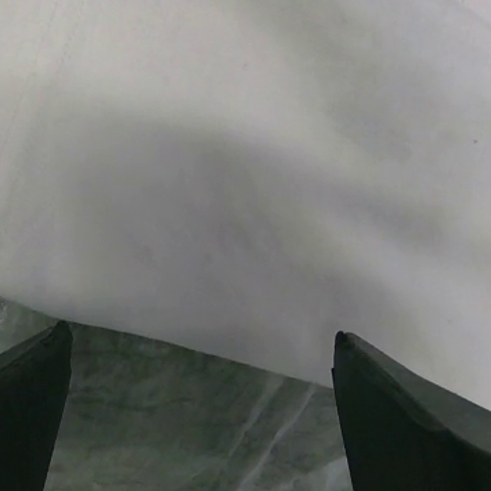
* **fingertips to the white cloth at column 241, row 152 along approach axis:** 5 cm.
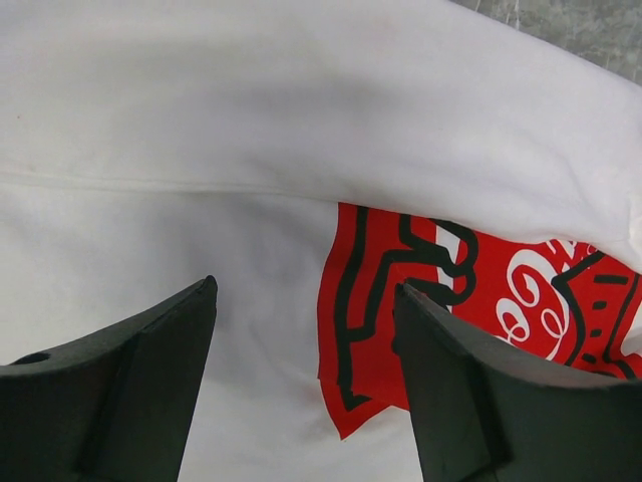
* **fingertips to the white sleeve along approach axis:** 9 cm.
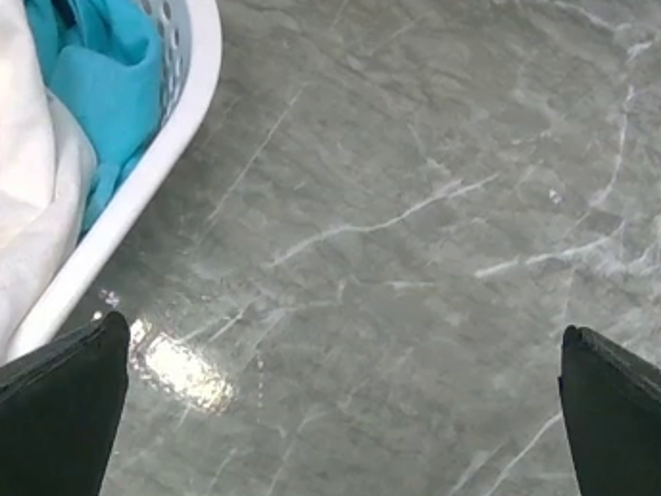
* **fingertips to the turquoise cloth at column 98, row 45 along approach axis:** 17 cm.
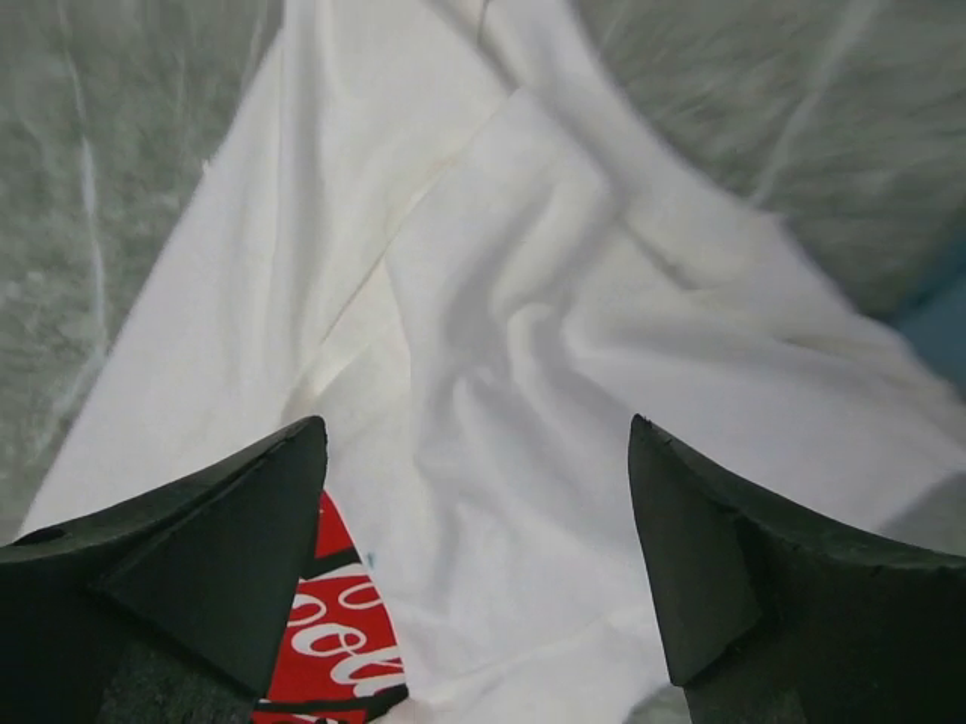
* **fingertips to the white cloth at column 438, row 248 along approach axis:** 11 cm.
